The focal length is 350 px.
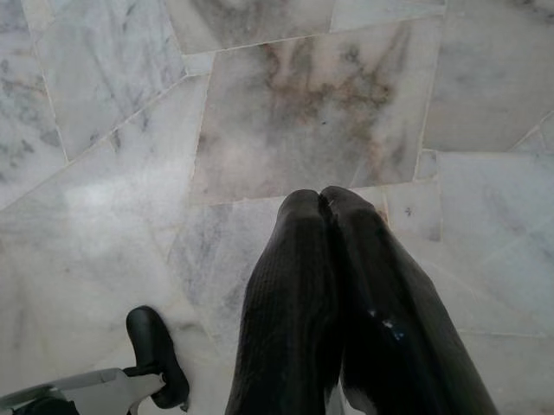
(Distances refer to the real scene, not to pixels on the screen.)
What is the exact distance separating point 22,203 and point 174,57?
459 mm

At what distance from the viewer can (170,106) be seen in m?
0.73

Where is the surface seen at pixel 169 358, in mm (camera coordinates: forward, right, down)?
(665, -203, 298)

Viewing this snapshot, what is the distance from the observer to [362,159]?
2.198ft

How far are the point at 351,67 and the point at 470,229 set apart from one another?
0.38m

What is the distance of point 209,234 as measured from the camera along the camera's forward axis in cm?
69.7

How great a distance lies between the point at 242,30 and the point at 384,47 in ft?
0.94

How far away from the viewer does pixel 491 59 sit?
0.65 meters

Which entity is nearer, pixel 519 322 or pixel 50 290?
pixel 519 322

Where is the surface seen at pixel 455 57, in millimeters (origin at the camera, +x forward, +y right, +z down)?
(657, 339, -272)

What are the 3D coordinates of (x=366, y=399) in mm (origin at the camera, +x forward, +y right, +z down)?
(61, 16, 35)

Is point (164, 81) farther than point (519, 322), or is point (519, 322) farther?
point (164, 81)

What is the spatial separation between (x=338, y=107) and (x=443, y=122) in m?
0.20

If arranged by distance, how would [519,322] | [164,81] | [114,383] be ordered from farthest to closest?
[164,81], [519,322], [114,383]

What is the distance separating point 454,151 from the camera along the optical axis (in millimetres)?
648

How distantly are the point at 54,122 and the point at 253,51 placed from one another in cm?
46.2

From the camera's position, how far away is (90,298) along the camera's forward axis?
0.72 metres

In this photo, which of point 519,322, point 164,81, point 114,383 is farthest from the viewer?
point 164,81

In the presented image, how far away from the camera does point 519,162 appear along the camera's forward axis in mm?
632

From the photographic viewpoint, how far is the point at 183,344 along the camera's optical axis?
68.9 centimetres

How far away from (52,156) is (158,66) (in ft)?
1.00

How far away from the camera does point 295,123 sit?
693 mm
